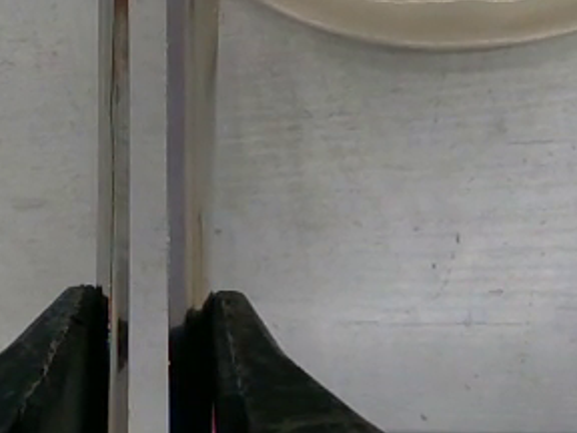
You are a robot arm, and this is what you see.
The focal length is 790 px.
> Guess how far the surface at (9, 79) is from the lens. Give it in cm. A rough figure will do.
The camera is 24 cm from the surface at (9, 79).
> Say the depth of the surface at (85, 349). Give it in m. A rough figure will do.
The depth is 0.12 m.
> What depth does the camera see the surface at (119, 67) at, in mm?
Roughly 230 mm.
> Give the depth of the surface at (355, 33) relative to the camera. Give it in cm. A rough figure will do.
The depth is 21 cm.
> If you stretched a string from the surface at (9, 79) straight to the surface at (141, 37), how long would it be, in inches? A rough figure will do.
Roughly 2 in in a straight line.
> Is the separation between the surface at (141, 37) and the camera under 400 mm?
yes
